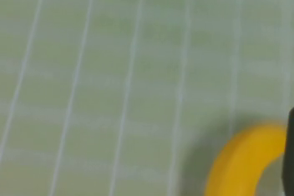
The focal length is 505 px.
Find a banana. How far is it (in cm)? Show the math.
Position in the image: (232, 183)
Edges: (212, 165), (257, 183)
Apparent size = √((257 - 212)² + (183 - 165)²) = 48 px
Physical size ≈ 3.8 cm
Distance from the camera = focal length × physical size / apparent size = 505 × 3.8 / 48 = 40.0 cm
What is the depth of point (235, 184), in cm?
38.7
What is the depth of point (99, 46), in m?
0.477
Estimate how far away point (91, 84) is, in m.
0.461
